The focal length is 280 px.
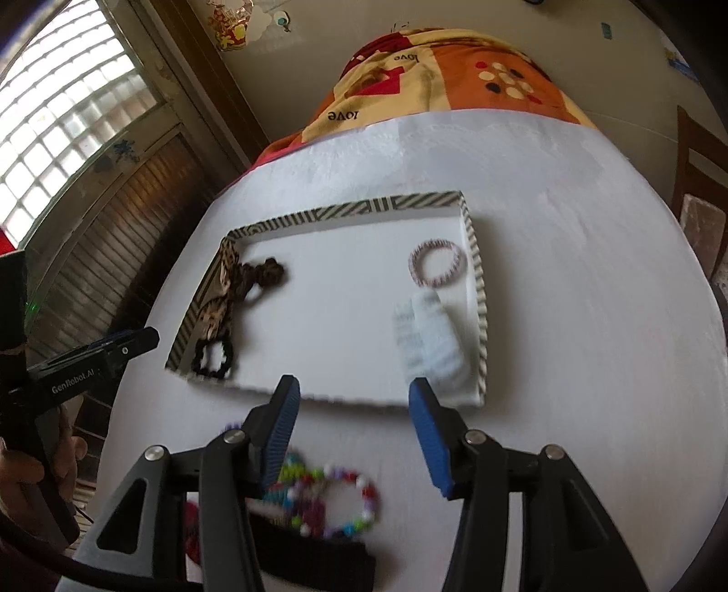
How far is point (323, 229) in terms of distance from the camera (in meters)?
0.352

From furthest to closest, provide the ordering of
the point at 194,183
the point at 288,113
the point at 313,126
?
the point at 288,113 > the point at 194,183 > the point at 313,126

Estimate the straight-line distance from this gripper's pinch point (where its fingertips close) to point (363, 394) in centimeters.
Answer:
9.9

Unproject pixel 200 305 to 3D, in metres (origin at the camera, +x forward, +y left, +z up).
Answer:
(0.328, 0.198, 0.007)

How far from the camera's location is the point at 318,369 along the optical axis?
9.82 inches

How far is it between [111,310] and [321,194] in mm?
476

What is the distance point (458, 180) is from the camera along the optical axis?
0.307 metres

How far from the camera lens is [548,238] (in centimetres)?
24.1

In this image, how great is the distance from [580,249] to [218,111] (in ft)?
2.786

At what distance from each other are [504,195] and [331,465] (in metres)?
0.346

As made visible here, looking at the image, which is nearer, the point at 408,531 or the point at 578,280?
the point at 408,531

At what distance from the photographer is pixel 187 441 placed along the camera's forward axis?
24.9 centimetres

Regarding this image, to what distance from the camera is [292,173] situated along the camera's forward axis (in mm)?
411

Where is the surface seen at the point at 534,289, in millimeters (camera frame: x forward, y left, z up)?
(219, -171, 20)

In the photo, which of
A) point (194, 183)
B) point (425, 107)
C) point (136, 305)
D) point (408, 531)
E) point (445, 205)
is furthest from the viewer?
point (194, 183)

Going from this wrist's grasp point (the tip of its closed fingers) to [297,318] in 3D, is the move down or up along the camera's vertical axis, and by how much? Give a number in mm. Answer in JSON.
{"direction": "up", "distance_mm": 29}

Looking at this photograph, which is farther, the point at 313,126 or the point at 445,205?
the point at 313,126

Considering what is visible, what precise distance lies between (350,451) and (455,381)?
97 mm

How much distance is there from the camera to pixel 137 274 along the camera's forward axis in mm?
466

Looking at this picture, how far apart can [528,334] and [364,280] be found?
0.170 metres

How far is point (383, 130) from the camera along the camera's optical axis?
354 millimetres

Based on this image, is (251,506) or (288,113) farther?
(288,113)

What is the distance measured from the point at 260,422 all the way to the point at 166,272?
2.030 ft

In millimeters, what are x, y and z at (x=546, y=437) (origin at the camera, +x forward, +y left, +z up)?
(154, -145, -94)

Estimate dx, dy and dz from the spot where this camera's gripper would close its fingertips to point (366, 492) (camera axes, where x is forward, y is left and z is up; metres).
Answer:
(0.044, -0.010, -0.096)

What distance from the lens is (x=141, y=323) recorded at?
1.579ft

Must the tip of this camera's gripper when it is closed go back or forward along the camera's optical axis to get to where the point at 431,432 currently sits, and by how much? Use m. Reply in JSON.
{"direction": "back", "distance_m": 0.045}
